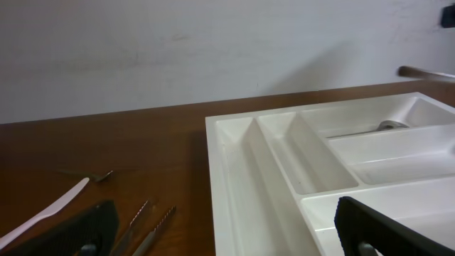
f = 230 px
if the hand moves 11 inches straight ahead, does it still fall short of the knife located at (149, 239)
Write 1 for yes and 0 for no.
0

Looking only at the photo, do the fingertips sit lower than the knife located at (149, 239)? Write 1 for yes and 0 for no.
0

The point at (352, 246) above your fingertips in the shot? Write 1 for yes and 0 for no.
0

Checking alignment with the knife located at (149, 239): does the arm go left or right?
Left

